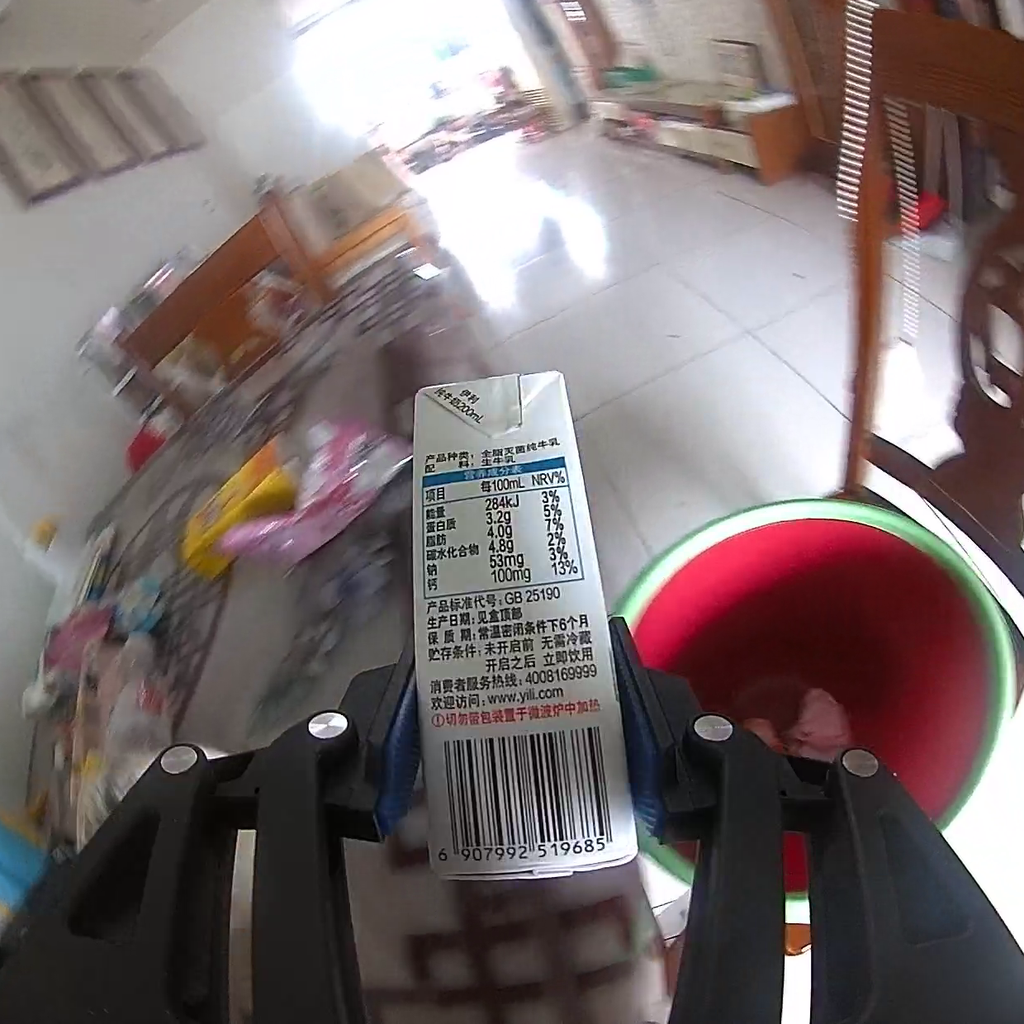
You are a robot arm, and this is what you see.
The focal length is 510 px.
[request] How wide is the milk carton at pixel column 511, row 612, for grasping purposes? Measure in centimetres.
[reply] Roughly 3.7 cm.
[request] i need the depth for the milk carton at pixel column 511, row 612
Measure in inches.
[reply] Roughly 3.7 in.
